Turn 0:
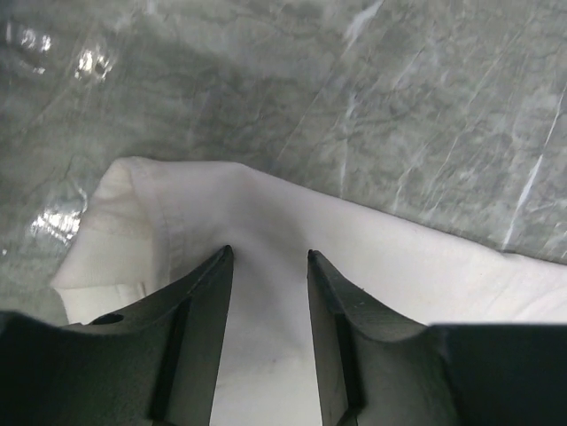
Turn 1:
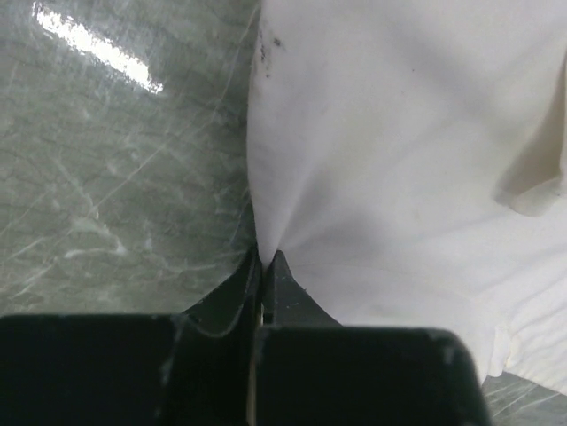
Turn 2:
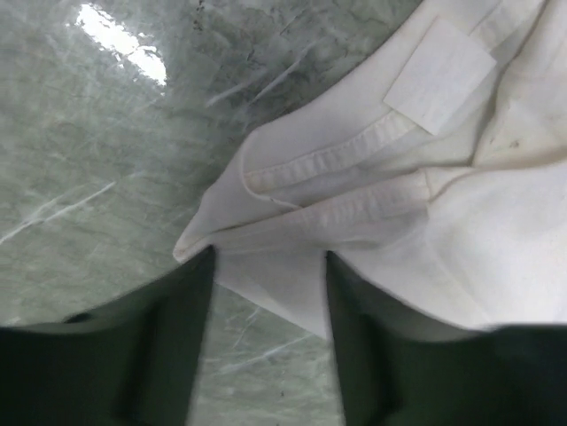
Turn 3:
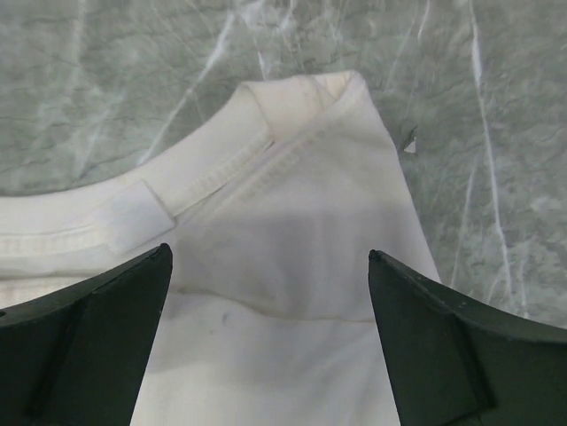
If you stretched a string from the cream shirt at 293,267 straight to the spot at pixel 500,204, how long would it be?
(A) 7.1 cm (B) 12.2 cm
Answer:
(B) 12.2 cm
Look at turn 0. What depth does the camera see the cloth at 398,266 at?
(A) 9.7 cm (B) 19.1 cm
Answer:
(B) 19.1 cm
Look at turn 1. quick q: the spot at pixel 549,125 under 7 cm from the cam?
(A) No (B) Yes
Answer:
(A) No
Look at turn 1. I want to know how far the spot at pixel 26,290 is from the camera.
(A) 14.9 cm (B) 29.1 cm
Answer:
(A) 14.9 cm
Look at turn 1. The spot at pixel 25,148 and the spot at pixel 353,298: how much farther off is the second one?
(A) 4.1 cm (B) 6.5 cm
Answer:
(B) 6.5 cm
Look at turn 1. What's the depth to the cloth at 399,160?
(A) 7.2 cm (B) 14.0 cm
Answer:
(B) 14.0 cm
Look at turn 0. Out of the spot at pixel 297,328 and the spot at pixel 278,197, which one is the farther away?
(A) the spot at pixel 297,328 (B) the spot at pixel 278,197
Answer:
(A) the spot at pixel 297,328
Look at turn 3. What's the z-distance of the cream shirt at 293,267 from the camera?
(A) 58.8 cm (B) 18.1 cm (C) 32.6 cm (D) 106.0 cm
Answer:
(B) 18.1 cm
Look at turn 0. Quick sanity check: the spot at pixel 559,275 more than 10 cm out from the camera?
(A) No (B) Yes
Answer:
(B) Yes
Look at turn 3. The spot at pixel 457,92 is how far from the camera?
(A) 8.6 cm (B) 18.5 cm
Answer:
(B) 18.5 cm
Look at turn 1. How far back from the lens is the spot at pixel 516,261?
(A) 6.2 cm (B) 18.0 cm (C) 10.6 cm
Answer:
(B) 18.0 cm
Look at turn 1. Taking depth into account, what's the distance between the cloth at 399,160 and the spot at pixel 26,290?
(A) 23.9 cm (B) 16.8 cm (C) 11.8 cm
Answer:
(B) 16.8 cm
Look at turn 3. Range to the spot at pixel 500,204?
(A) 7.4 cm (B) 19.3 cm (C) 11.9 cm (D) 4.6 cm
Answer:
(B) 19.3 cm
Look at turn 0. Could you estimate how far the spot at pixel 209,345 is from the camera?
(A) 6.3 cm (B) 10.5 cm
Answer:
(B) 10.5 cm
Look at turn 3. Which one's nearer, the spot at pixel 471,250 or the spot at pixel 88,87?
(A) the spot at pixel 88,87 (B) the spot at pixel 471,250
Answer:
(A) the spot at pixel 88,87
